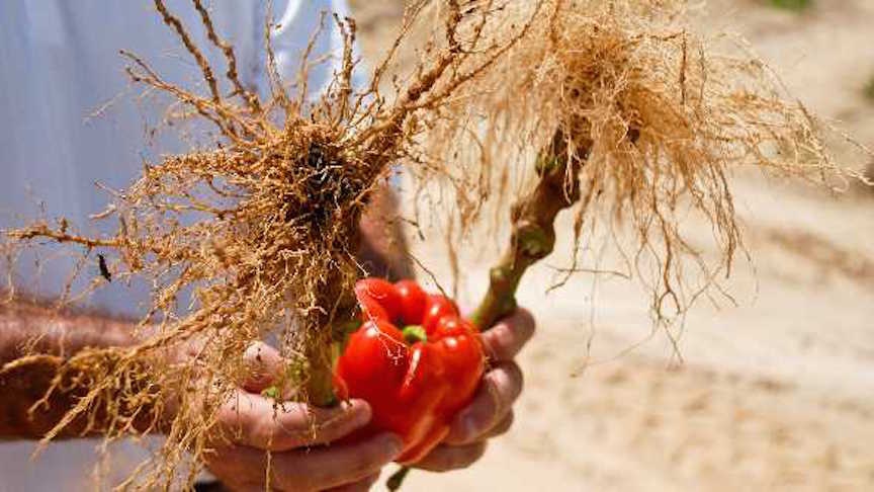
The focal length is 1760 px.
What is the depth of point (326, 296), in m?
0.792
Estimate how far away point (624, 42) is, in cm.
86.4
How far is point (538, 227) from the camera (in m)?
0.914
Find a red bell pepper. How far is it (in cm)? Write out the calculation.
Pixel: (411, 363)
Endpoints: (399, 282), (423, 455)
Size in pixels = sqrt((423 - 399)^2 + (455 - 282)^2) = 175 px
Physical size: about 9.0 cm
Distance from the camera = focal length * physical size / size in pixels = 1760 * 9.0 / 175 = 90.5 cm
